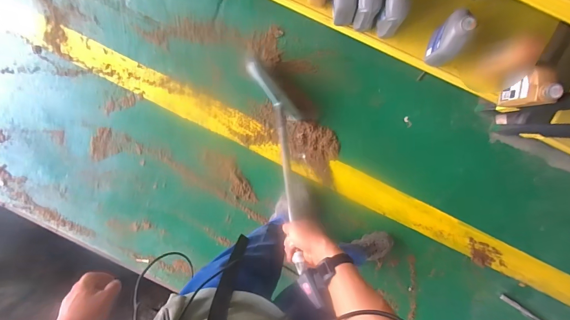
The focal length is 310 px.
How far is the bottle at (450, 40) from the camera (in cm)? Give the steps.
Opposite edges: (473, 15), (426, 64)
True size ≈ 19.0 cm
Size in pixels = √((473 − 426)² + (64 − 15)²) = 68 px
Depth = focal length × true size / size in pixels = 310 × 19.0 / 68 = 86.6 cm
